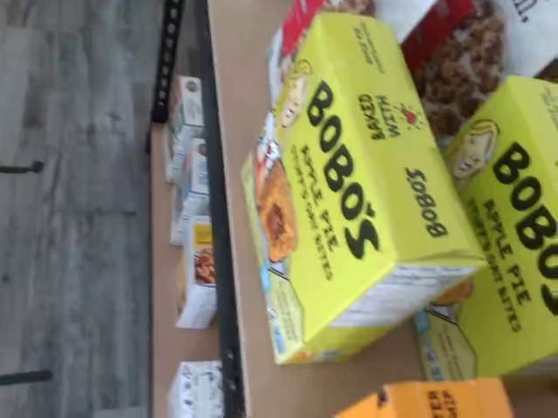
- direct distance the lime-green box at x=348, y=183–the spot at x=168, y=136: 0.928 m
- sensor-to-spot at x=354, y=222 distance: 0.246 m
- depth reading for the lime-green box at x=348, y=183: 0.251 m
